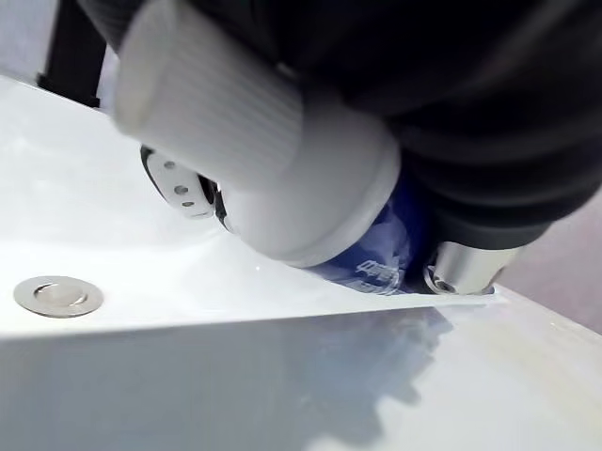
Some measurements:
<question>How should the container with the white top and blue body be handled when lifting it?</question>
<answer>Grip it firmly around its body and keep it upright so it doesn't slip or spill.</answer>
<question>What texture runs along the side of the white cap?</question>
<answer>Fine ridges</answer>
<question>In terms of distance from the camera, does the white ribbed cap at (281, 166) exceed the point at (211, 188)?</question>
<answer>Nope.</answer>
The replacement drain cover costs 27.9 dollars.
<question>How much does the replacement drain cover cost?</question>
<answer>27.9 dollars</answer>
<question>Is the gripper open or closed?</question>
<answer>Closed around an object</answer>
